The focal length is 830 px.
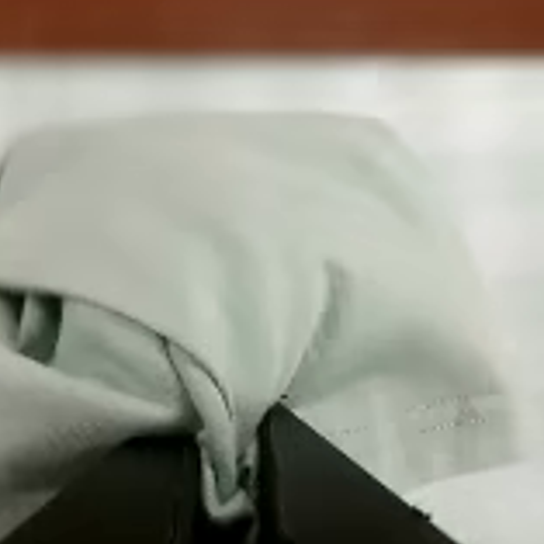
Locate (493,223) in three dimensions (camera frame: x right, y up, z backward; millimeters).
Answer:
(137, 30, -523)

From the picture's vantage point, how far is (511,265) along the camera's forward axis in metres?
0.522

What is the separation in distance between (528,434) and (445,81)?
0.222 metres

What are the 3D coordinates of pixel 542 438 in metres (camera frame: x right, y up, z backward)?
(0.163, -0.101, -0.507)

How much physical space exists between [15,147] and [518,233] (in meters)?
0.306

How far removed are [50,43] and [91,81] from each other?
0.105 ft

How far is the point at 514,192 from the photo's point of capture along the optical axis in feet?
1.736

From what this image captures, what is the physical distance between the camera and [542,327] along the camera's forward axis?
0.522 meters

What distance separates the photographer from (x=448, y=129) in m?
0.521

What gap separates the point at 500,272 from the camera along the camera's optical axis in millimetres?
519

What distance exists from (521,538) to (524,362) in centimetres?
10.5

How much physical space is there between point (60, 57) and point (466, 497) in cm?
34.4

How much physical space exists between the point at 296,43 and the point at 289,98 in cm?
3.7

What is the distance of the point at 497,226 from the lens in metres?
0.523

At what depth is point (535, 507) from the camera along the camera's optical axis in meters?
0.499

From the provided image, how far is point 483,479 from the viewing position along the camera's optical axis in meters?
0.491

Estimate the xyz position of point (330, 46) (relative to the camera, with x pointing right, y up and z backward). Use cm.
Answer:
(3.6, 13.8, -51.7)

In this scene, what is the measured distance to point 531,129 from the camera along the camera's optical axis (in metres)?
0.537
